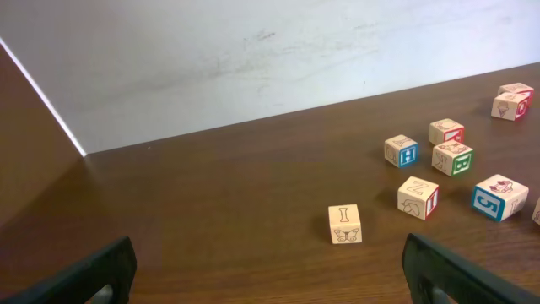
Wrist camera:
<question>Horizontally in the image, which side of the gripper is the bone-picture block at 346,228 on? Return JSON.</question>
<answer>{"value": "right"}</answer>
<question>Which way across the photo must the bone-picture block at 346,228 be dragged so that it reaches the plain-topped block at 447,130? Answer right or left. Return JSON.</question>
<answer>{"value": "right"}</answer>
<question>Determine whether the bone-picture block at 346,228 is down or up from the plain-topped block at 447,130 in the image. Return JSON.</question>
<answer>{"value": "down"}</answer>
